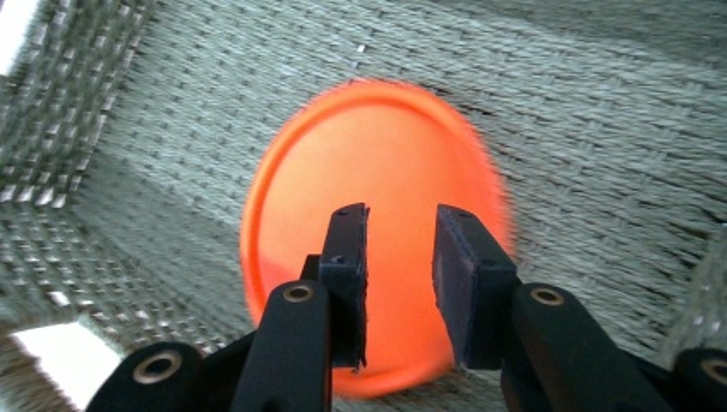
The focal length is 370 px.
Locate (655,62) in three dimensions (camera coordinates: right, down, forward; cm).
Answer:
(12.8, -6.2, 16.1)

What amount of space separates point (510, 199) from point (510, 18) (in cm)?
9.1

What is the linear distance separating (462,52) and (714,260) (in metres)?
0.142

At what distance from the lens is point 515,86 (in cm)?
18.2

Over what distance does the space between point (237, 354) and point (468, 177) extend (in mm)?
132

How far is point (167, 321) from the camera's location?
21.3 centimetres

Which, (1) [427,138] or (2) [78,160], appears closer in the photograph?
(1) [427,138]

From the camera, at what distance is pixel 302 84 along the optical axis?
0.747ft

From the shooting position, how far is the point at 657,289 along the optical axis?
153 mm

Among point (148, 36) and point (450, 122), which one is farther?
point (148, 36)

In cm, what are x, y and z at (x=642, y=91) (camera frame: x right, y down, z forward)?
(12.3, -5.0, 16.2)

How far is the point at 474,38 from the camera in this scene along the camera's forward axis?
7.53 inches

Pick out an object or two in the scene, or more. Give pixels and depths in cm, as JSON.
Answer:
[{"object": "plate", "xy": [384, 146], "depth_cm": 18.5}]

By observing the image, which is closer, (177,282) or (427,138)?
(427,138)

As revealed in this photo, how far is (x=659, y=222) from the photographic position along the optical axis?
15.5 centimetres

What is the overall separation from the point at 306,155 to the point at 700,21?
185 mm

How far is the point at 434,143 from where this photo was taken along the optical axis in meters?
0.176

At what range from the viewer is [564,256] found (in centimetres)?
16.7
